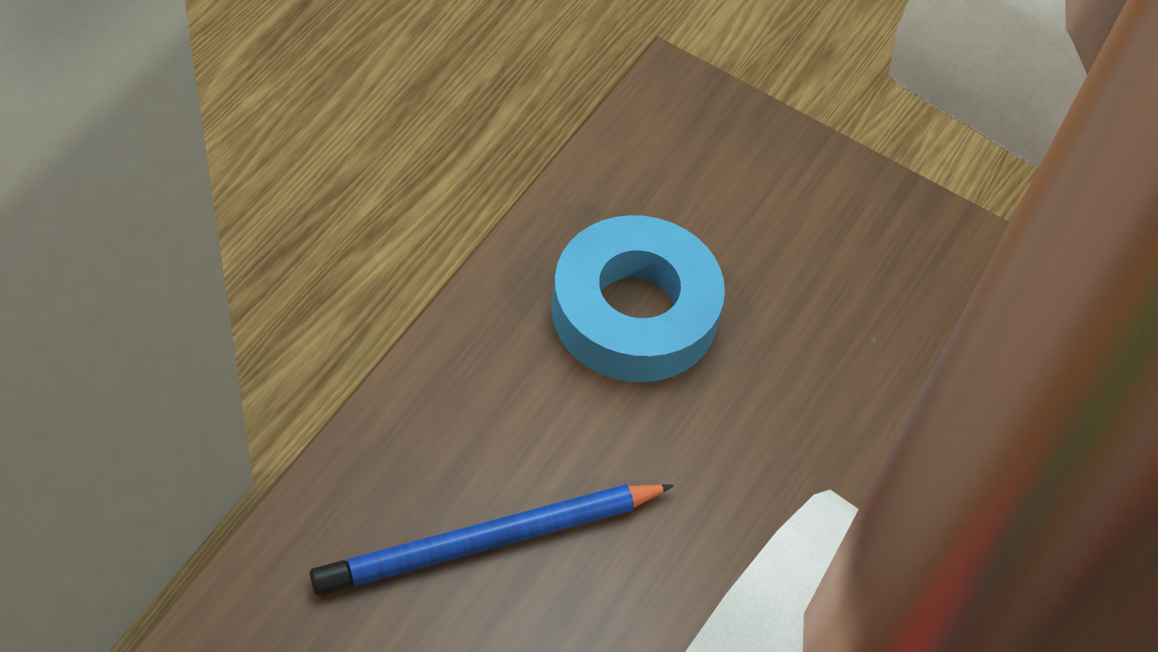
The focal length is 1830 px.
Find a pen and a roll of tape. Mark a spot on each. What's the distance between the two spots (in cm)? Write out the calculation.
Pen: pixel (480, 537), depth ≈ 65.5 cm
Roll of tape: pixel (624, 335), depth ≈ 69.6 cm
Gap across the image ≈ 8.9 cm
Depth gap = 69.6 - 65.5 = 4.1 cm
Total distance = sqrt(gap across the image^2 + depth gap^2) = sqrt(8.9^2 + 4.1^2) = 9.8 cm
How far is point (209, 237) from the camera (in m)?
1.21
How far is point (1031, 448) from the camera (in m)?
0.35
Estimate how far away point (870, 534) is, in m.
0.41
